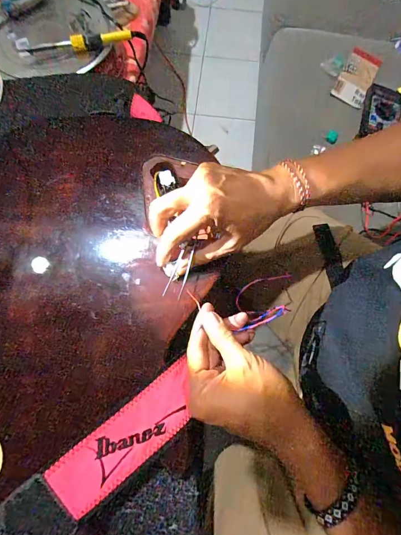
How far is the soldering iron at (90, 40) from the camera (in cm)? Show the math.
Opposite edges: (18, 50), (146, 37)
True size across the view ≈ 24.0 cm
Size in the image = √((146 − 18)² + (50 − 37)²) = 129 px
Focal length ≈ 310 px
Distance from the camera = focal length × true size / size in the image = 310 × 24.0 / 129 = 57.7 cm
